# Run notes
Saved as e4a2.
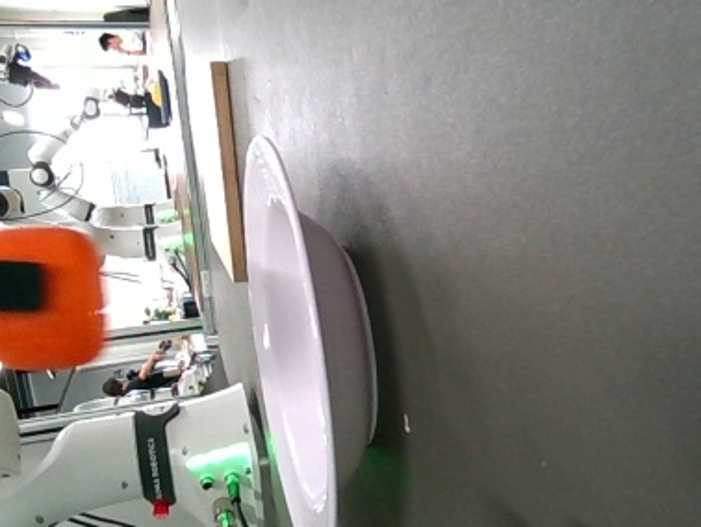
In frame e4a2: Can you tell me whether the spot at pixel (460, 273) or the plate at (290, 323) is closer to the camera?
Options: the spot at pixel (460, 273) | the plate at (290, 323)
the spot at pixel (460, 273)
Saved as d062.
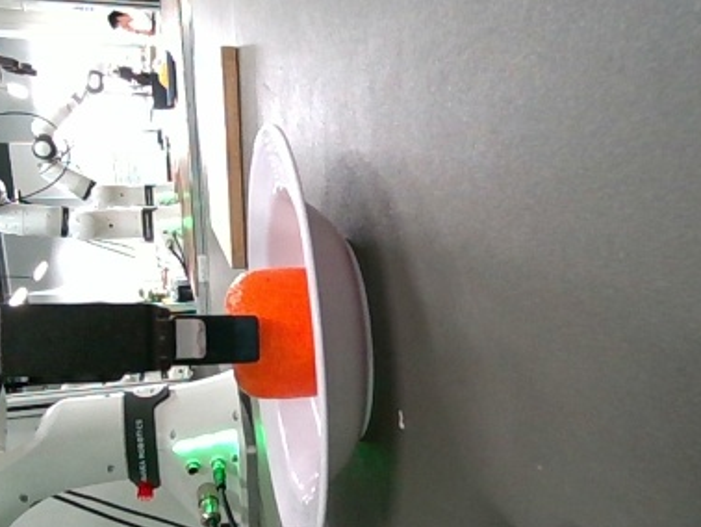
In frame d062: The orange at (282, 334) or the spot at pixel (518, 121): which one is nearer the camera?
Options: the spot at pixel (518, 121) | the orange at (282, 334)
the spot at pixel (518, 121)
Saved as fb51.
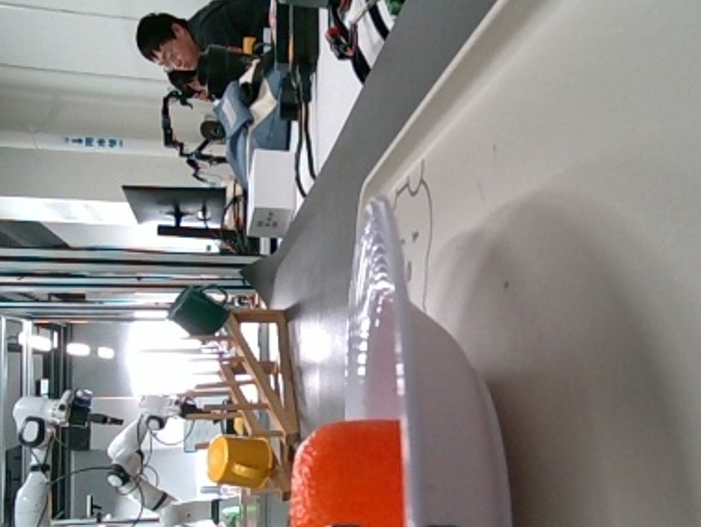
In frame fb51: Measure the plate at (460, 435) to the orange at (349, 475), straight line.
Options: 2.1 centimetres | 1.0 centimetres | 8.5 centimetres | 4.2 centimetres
4.2 centimetres
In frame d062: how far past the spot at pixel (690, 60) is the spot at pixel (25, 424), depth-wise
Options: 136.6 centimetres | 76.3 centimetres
76.3 centimetres
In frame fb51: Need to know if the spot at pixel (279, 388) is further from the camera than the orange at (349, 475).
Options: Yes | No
Yes
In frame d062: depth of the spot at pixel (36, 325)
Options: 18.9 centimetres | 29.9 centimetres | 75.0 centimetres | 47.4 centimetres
29.9 centimetres
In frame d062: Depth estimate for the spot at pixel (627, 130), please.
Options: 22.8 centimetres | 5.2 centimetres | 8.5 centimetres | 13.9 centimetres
13.9 centimetres
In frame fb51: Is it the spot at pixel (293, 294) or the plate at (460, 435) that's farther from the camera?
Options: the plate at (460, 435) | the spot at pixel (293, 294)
the spot at pixel (293, 294)
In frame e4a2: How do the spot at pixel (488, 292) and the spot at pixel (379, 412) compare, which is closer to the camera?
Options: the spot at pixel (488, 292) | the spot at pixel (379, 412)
the spot at pixel (488, 292)
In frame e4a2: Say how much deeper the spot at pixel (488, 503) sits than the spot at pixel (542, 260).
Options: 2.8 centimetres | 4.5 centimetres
4.5 centimetres
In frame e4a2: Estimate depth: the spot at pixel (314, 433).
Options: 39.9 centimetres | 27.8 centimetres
39.9 centimetres
